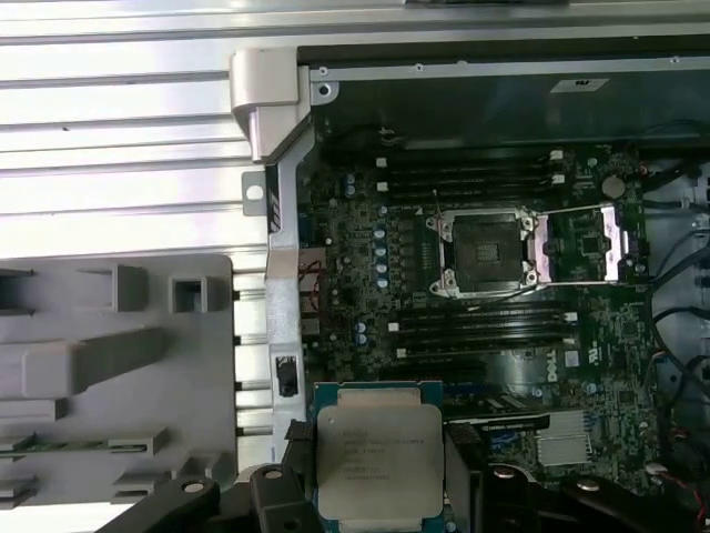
Along the camera's viewing axis, the cpu at column 377, row 453 is 14 cm out.
Looking through the camera, the point at column 465, row 391 is about 37 cm away.
The camera sees the point at column 570, row 178 at a depth of 38 cm.
In camera coordinates, the point at column 443, row 436 has a depth of 15 cm.
